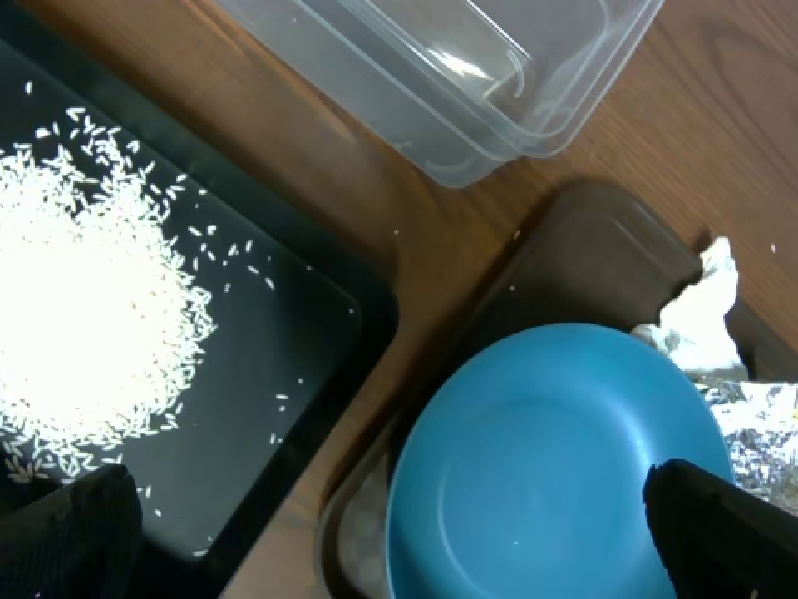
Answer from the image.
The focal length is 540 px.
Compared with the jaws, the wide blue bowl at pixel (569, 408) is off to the right.
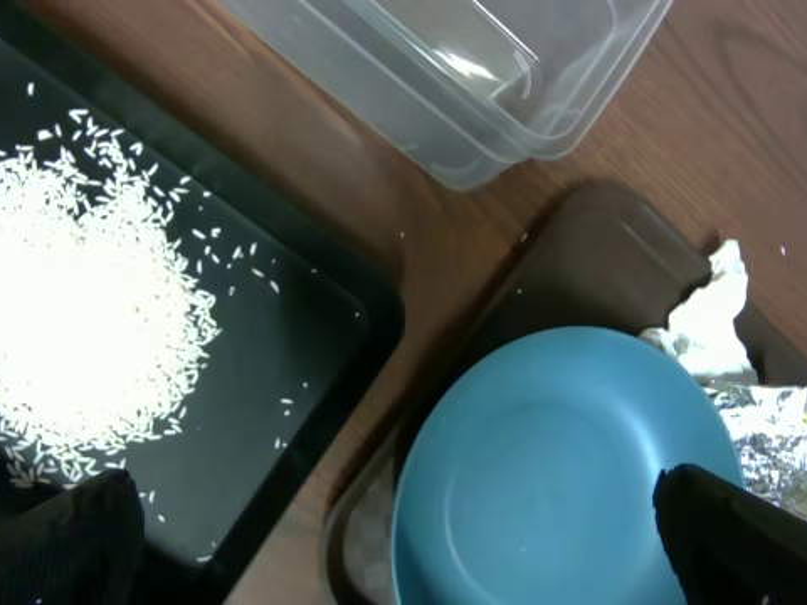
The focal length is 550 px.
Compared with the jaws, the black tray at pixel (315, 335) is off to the left.
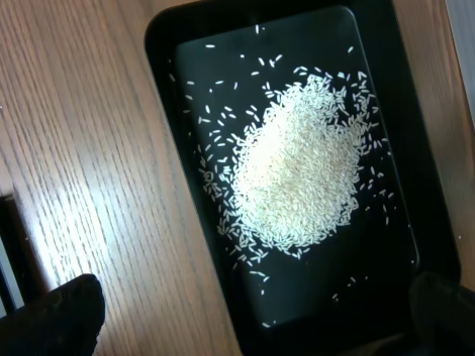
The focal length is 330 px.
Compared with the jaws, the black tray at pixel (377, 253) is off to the right.
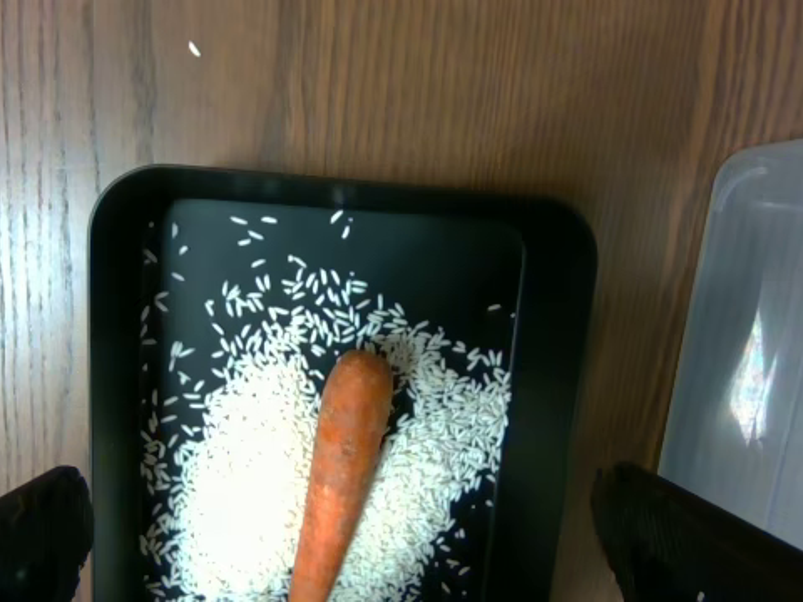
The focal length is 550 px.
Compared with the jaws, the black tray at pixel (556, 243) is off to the right.
